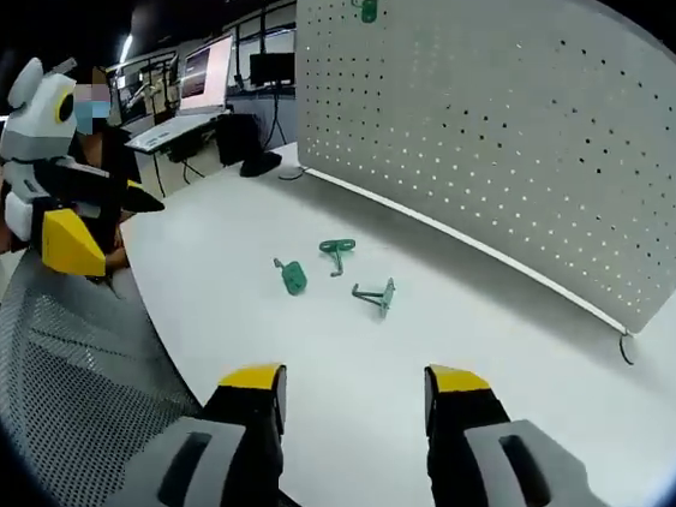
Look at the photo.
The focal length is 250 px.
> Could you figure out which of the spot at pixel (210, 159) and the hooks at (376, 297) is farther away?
That would be the spot at pixel (210, 159).
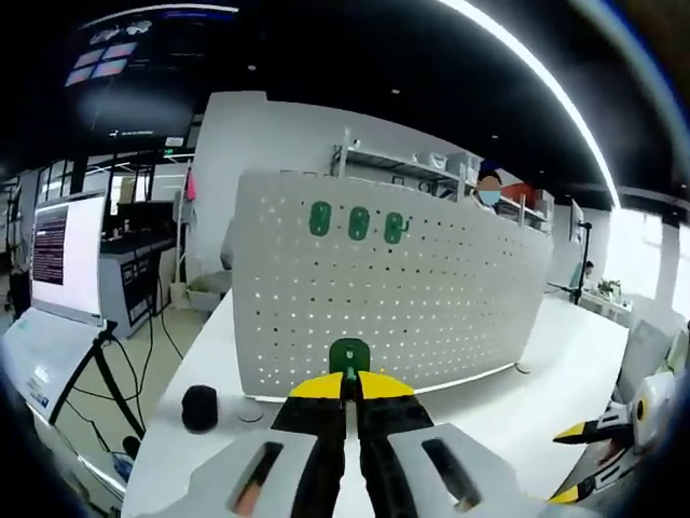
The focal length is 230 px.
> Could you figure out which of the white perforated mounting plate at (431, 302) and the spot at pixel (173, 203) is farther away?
That would be the spot at pixel (173, 203).
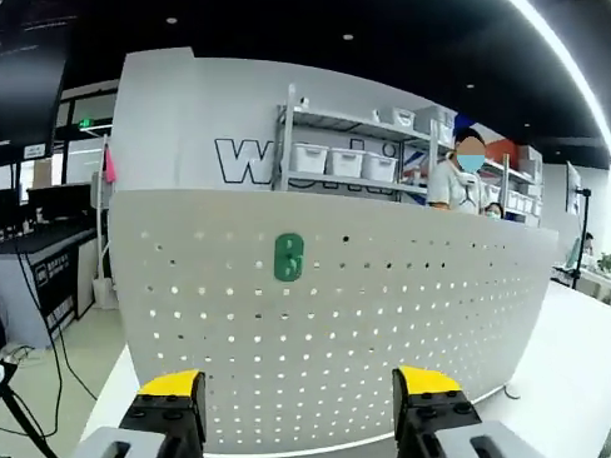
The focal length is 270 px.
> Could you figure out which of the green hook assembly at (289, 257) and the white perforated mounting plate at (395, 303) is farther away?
That would be the white perforated mounting plate.
